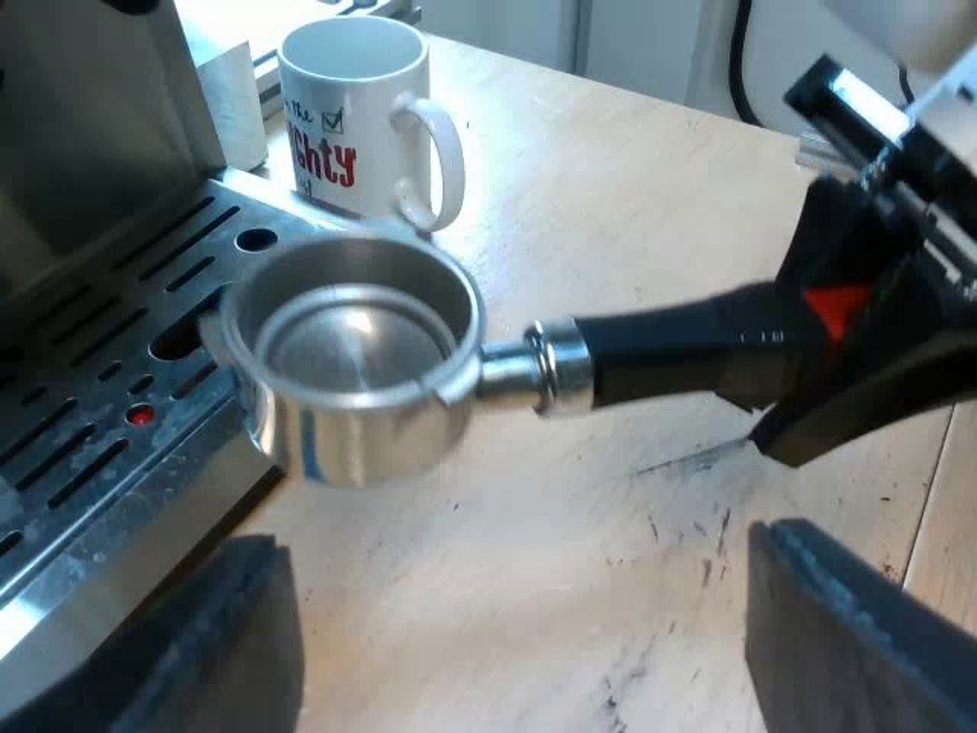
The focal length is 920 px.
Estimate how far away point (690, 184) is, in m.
0.592
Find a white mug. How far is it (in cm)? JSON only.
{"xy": [361, 113], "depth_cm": 48.5}
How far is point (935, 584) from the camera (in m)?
0.380
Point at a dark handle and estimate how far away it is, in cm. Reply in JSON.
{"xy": [744, 344], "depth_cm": 25.5}
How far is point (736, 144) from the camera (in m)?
0.630
